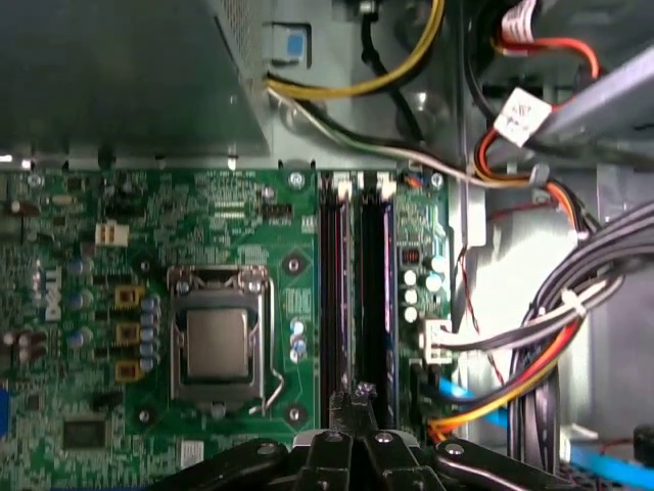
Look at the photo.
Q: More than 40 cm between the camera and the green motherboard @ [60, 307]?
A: nope
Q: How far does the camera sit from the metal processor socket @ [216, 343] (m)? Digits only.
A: 0.198
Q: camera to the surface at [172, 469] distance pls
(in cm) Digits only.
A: 20.1
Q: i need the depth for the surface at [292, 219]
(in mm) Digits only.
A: 208
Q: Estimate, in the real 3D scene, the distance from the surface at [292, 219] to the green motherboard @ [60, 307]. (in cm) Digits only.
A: 12.5
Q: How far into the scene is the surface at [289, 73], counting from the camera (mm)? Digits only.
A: 222
